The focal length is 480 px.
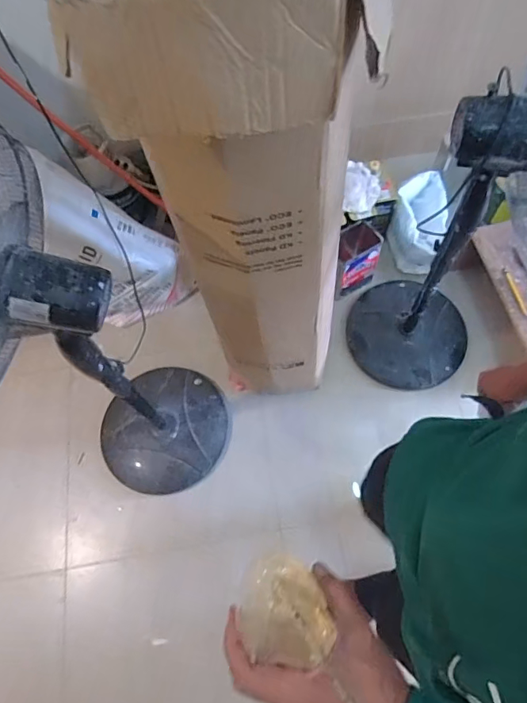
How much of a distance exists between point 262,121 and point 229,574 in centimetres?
122.2

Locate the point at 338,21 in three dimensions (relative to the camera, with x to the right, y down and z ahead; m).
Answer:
(0.070, -0.302, 0.417)

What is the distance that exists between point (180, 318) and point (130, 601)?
32.21 inches

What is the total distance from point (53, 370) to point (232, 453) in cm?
60.6

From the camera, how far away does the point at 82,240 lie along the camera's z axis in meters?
1.287

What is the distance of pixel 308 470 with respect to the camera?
147.7 cm

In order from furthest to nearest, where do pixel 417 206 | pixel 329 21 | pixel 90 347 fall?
pixel 417 206 > pixel 90 347 > pixel 329 21

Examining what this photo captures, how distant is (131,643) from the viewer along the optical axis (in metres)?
1.346

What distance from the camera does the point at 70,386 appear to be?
1493 millimetres

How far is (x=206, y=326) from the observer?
156.7 centimetres

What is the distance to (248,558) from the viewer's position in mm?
1368

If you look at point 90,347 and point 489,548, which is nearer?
point 489,548

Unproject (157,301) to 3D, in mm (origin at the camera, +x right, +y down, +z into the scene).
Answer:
(-353, -173, 1617)

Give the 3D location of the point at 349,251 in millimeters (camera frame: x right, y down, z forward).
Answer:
(277, -323, 1503)

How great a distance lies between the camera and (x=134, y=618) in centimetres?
136.6

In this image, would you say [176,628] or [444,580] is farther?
[176,628]

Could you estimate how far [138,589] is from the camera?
1.388 meters

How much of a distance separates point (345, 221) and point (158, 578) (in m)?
1.177

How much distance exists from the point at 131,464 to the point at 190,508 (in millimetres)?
222

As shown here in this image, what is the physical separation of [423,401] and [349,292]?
0.433 metres

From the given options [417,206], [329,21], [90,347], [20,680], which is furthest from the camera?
[417,206]

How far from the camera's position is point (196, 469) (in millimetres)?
1451
